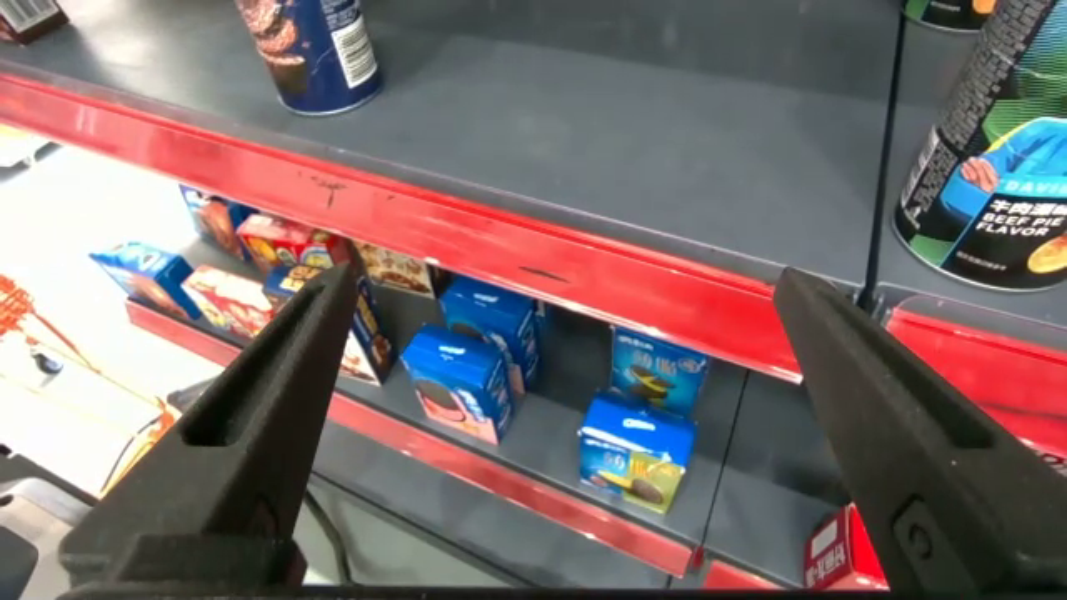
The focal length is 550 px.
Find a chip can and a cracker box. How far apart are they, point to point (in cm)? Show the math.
Chip can: pixel (309, 32), depth ≈ 29.2 cm
Cracker box: pixel (457, 367), depth ≈ 53.6 cm
Difference in the image plane ≈ 21.5 cm
Depth difference = 53.6 - 29.2 = 24.4 cm
Distance = sqrt(difference in the image plane^2 + depth difference^2) = sqrt(21.5^2 + 24.4^2) = 32.5 cm
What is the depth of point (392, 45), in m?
0.374
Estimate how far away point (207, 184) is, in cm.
35.0
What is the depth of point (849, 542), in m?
0.436
